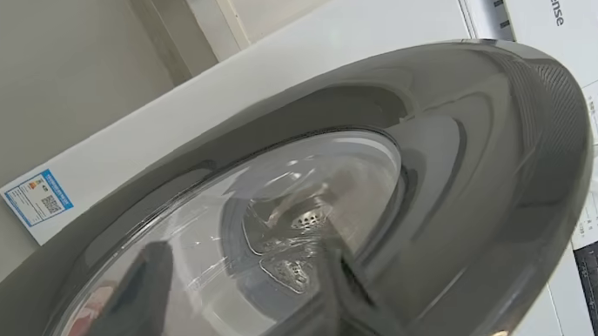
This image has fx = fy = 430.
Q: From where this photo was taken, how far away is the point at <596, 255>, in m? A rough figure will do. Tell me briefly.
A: Along the camera's viewing axis, the point at <596, 255> is 0.53 meters out.
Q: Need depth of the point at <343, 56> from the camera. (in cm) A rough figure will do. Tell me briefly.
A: The distance from the camera to the point at <343, 56> is 47 centimeters.
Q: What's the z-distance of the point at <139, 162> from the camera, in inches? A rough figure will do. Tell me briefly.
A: The depth of the point at <139, 162> is 21 inches.
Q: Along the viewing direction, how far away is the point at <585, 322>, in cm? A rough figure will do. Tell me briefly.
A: The depth of the point at <585, 322> is 57 centimeters.
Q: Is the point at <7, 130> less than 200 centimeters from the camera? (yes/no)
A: yes
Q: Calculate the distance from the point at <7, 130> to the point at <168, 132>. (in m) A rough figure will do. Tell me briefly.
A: Taking depth into account, the point at <7, 130> and the point at <168, 132> are 0.34 meters apart.
